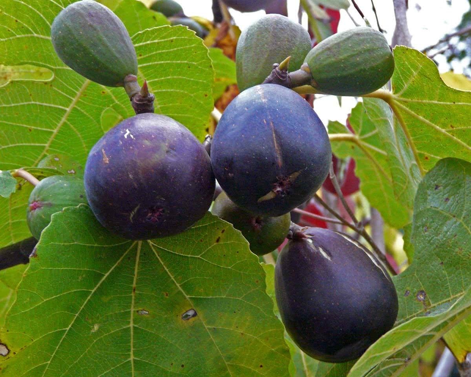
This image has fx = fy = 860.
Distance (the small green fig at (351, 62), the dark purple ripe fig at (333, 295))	87 millimeters.
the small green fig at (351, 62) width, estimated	24 millimeters.
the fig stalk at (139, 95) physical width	8 millimeters.
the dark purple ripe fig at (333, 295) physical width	49 millimeters.
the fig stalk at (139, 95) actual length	16 millimeters.
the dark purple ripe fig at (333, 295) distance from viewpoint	322 millimeters.
